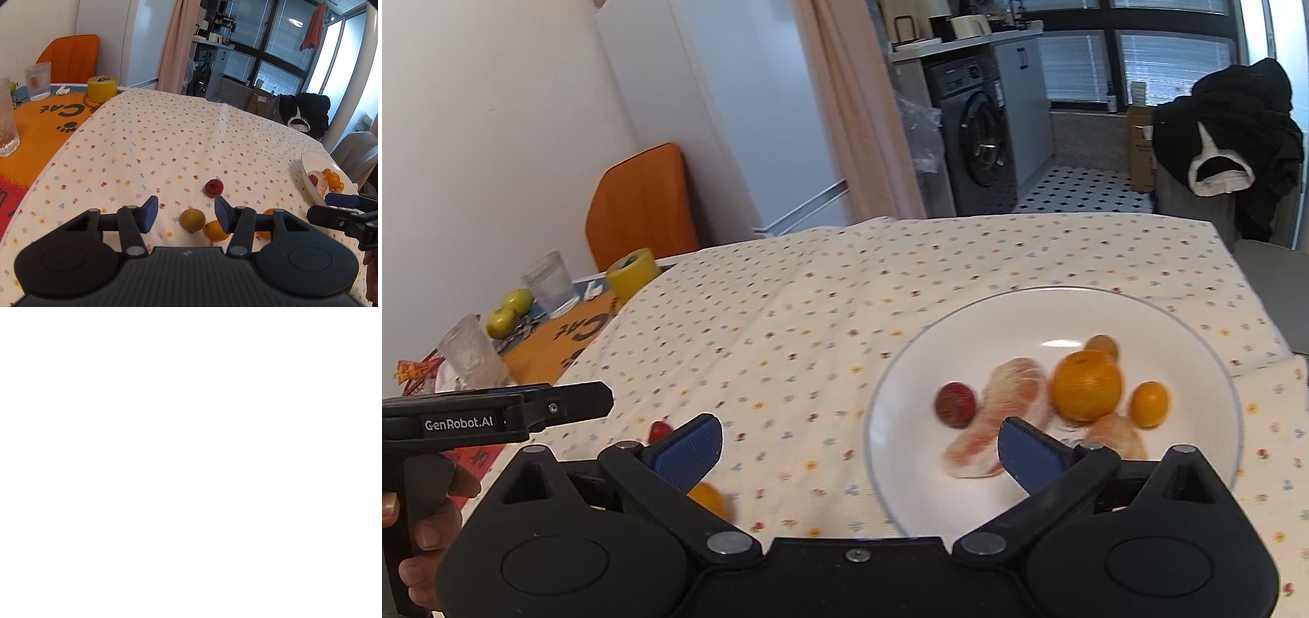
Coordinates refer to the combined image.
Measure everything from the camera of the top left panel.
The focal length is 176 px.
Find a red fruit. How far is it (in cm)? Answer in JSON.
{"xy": [213, 188], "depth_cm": 22.6}
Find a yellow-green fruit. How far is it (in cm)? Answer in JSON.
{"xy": [192, 220], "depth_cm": 18.0}
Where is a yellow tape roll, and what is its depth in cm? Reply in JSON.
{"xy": [101, 88], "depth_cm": 36.2}
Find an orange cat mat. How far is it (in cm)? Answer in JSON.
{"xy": [47, 123], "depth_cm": 27.8}
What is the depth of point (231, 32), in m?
2.12
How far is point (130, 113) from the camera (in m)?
0.35
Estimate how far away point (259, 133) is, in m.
0.42
